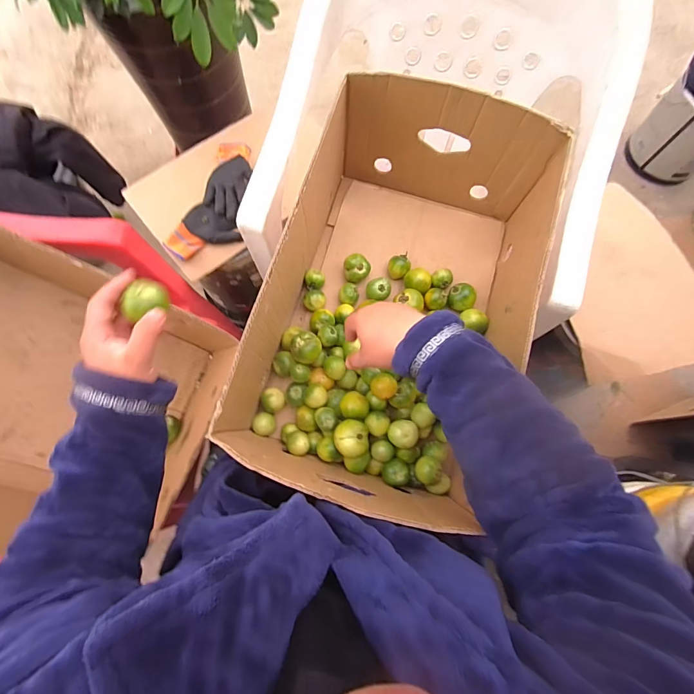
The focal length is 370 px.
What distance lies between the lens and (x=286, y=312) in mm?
603

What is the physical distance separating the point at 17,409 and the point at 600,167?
1.065 metres

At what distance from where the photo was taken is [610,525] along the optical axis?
0.285 metres

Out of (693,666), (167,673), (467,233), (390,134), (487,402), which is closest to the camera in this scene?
(167,673)

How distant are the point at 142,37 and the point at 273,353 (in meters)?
0.889

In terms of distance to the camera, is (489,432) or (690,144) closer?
(489,432)

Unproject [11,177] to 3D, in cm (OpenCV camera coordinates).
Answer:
(-81.9, -41.4, 89.4)

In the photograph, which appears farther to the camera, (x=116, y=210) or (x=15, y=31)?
(x=15, y=31)

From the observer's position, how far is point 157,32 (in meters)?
0.868

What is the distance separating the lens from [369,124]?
58.1 centimetres

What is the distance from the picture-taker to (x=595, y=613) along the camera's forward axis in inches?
9.69

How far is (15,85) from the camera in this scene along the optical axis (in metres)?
1.440

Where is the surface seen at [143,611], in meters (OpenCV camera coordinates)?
(-0.101, 0.131, 0.182)

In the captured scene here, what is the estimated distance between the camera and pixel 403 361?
0.373m

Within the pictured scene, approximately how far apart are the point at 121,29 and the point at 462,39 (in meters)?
0.797

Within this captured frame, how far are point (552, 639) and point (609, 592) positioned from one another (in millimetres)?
53

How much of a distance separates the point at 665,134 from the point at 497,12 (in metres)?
1.105

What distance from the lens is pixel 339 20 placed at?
0.610 m

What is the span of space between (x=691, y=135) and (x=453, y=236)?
3.787 ft

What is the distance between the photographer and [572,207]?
24.49 inches

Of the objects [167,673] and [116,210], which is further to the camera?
[116,210]

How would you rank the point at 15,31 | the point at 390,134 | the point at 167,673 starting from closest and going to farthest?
the point at 167,673 < the point at 390,134 < the point at 15,31

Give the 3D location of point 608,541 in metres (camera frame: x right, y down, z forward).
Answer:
(0.199, 0.148, 0.279)
